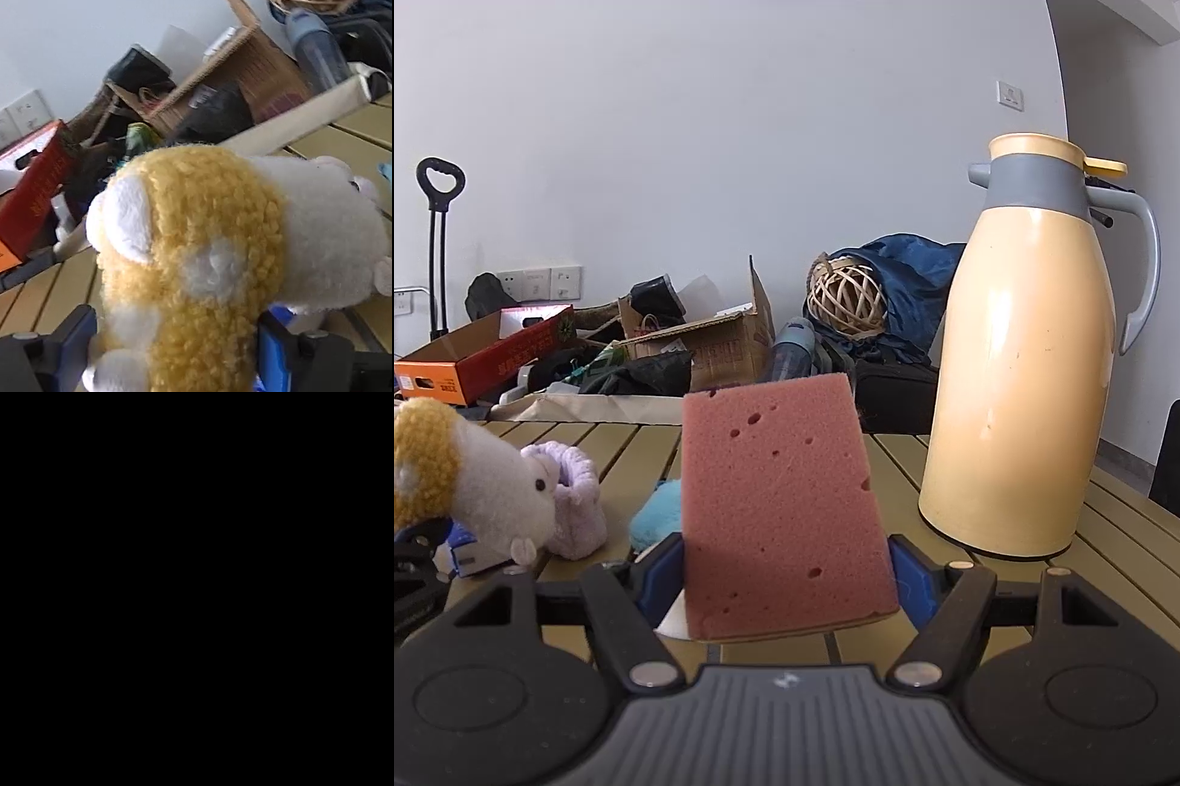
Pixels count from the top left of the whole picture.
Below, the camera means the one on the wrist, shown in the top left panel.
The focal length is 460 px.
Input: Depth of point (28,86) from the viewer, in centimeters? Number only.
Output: 102.6
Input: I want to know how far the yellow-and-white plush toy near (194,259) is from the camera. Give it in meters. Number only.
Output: 0.120
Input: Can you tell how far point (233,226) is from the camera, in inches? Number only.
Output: 4.9
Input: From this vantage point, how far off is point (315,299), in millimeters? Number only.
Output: 152
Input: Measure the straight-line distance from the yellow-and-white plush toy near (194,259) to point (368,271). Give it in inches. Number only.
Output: 2.8
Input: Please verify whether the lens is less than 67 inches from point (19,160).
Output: Yes
